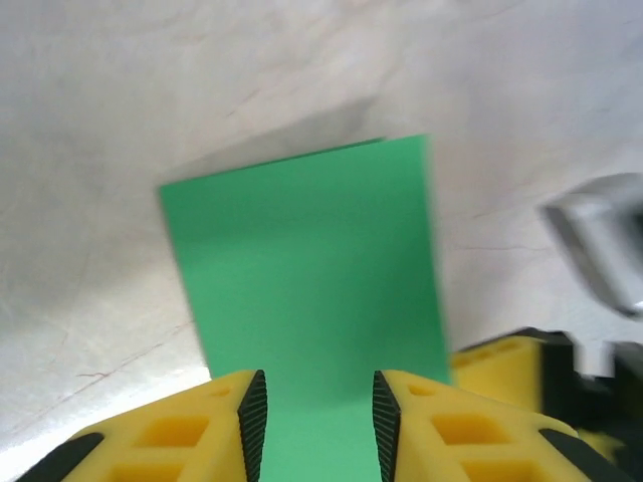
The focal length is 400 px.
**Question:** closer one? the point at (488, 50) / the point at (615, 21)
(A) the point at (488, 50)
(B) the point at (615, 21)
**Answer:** A

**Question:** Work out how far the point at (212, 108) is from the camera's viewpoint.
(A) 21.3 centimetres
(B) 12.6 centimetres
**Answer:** B

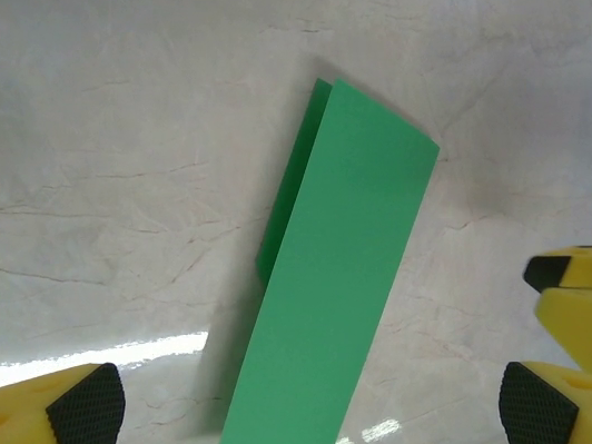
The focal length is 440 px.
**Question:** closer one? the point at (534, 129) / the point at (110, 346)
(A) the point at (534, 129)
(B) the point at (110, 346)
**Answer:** B

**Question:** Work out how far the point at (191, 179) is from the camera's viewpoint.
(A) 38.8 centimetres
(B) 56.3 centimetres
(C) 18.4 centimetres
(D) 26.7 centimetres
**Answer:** C

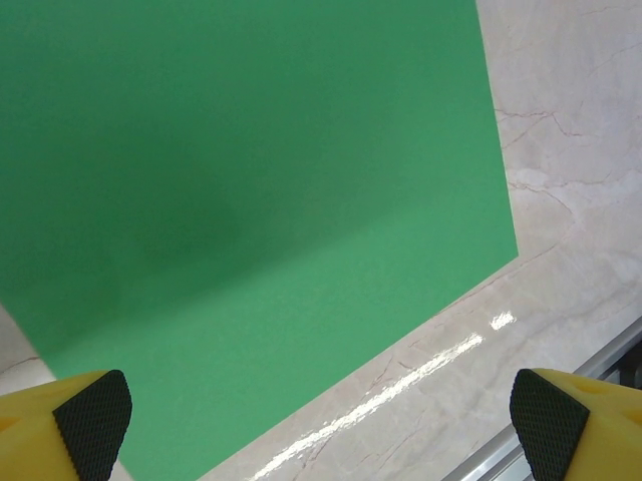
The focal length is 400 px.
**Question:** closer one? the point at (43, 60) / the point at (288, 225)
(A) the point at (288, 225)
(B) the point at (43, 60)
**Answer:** B

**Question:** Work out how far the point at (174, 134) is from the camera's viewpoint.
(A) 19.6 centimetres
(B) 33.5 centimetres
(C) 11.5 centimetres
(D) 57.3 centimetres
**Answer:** C

